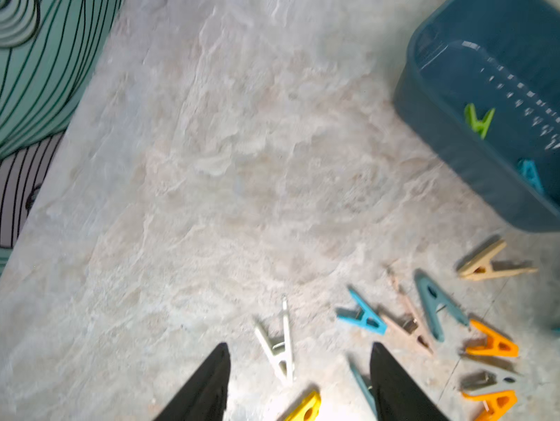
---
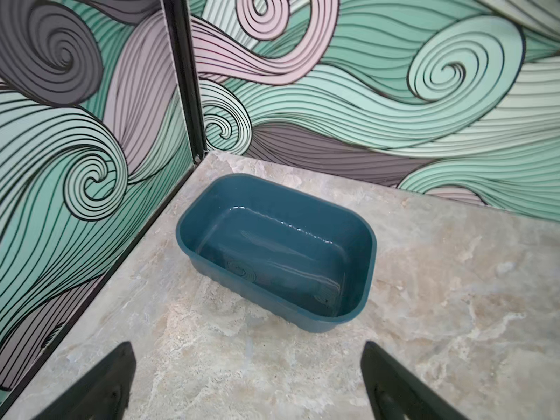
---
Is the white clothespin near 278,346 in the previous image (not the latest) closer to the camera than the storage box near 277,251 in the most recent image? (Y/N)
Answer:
Y.
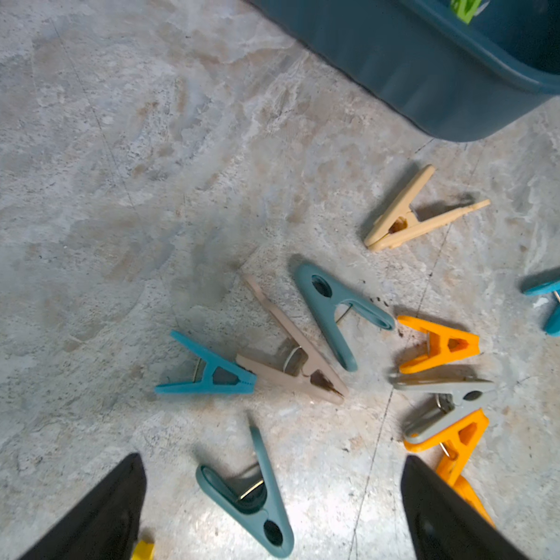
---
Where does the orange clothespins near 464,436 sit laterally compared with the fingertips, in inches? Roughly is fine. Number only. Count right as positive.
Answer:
4
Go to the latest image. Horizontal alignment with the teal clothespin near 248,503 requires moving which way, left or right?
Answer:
left
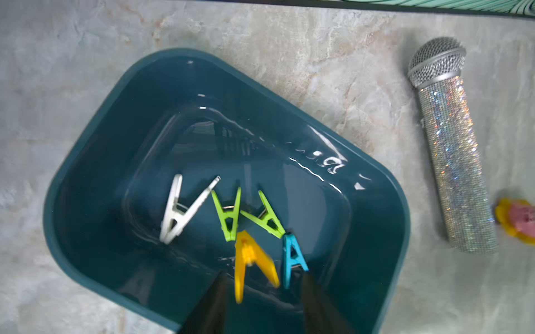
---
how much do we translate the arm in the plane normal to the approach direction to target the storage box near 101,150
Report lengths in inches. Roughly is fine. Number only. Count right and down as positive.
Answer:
-5, -2
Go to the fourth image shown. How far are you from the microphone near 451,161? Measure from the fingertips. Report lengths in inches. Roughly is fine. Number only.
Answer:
10
